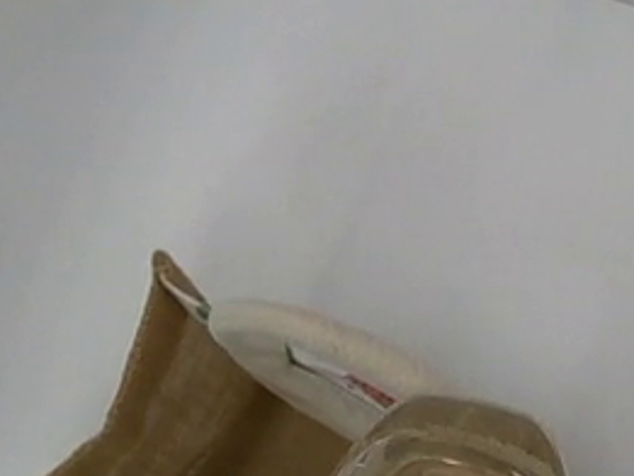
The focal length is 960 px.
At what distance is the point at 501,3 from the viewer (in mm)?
570

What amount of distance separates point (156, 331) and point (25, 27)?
0.31 meters

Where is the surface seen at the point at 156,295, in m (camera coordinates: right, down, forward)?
(-0.057, 0.022, 0.357)

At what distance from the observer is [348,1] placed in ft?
1.93

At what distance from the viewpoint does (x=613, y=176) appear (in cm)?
51.1

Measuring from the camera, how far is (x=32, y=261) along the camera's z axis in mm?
547

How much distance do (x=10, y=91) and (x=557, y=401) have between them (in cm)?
36.6

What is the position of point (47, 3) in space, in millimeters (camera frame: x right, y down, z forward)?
(-160, -138, 622)

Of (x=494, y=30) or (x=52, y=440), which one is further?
(x=494, y=30)

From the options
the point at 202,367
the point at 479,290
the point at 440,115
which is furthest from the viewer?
the point at 440,115

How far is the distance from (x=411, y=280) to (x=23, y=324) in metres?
0.21

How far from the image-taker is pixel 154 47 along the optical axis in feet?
1.95

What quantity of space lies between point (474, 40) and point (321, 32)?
0.09 metres

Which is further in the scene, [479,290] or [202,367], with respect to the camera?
[479,290]

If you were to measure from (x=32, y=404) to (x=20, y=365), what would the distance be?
0.02m

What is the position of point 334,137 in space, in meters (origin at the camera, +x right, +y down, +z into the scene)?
(0.011, -0.055, 0.550)

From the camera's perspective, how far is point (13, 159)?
1.897ft

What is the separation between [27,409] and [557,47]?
1.156ft

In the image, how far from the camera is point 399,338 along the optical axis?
1.614ft

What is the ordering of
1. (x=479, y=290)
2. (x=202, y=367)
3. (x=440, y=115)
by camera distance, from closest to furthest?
(x=202, y=367), (x=479, y=290), (x=440, y=115)

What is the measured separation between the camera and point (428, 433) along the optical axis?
0.522 feet

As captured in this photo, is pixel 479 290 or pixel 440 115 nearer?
pixel 479 290

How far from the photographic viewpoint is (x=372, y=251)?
0.52m
